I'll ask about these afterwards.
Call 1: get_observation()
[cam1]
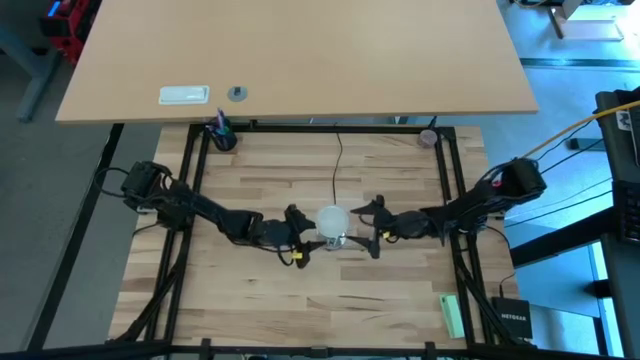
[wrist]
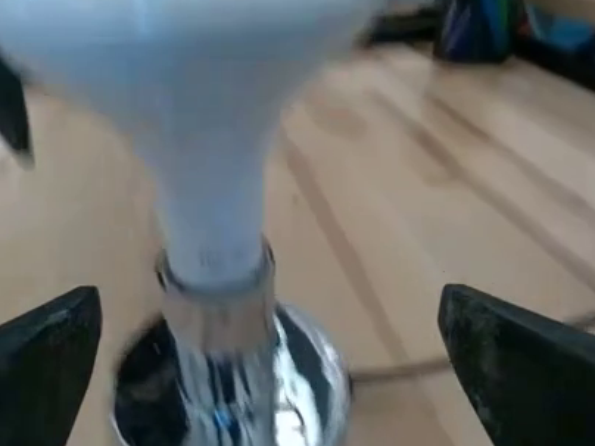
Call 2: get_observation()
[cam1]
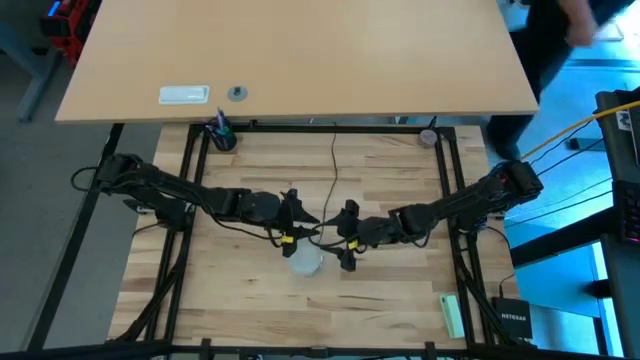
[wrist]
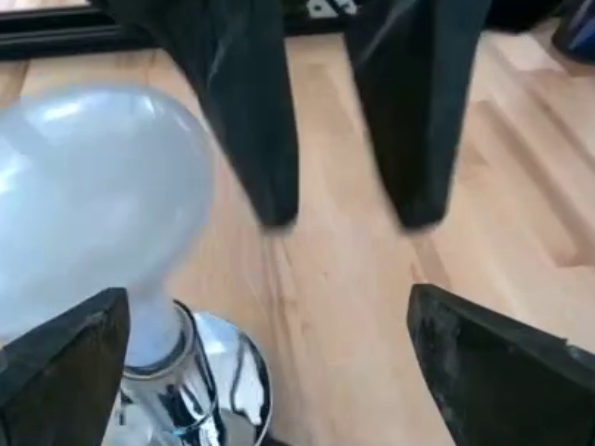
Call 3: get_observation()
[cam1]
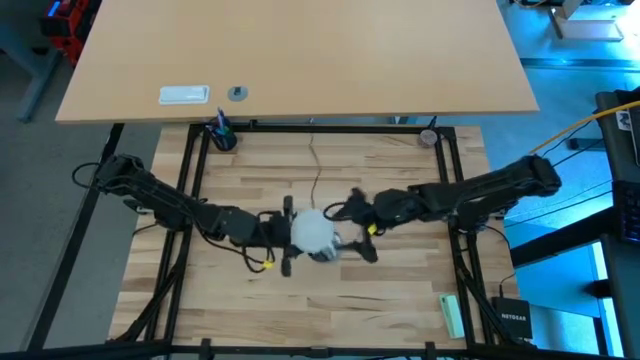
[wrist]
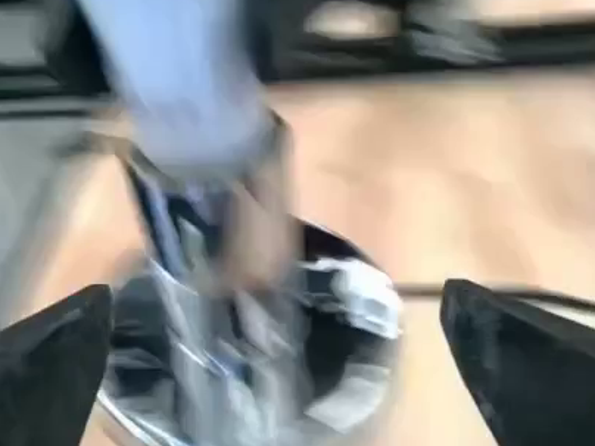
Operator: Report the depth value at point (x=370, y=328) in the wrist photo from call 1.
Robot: Its depth is about 24.3 cm.
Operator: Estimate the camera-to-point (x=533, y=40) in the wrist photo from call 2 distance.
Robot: Around 53.0 cm.
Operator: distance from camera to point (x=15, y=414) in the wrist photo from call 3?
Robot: Roughly 6.3 cm.
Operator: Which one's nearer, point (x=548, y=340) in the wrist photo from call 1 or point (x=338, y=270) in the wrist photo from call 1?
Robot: Looks like point (x=548, y=340) in the wrist photo from call 1.
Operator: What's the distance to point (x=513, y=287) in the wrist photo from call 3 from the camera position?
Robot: 38.5 cm.
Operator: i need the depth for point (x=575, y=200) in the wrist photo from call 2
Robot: Point (x=575, y=200) in the wrist photo from call 2 sits about 38.0 cm away.
